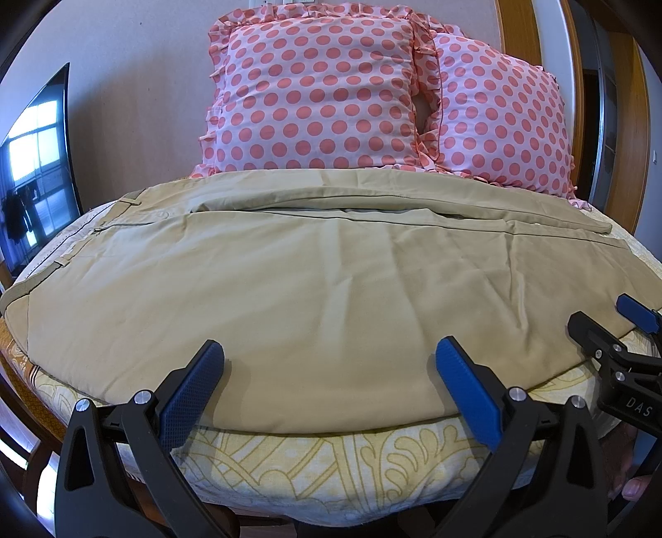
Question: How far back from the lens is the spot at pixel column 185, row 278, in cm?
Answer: 16.5cm.

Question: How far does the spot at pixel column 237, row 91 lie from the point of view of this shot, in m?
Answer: 0.401m.

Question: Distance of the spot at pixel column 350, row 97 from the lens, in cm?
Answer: 40.4cm.

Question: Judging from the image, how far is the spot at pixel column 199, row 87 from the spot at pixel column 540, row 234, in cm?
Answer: 75.9cm.

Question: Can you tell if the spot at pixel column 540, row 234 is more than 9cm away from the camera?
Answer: Yes.

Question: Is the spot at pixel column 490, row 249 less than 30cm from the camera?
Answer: Yes.

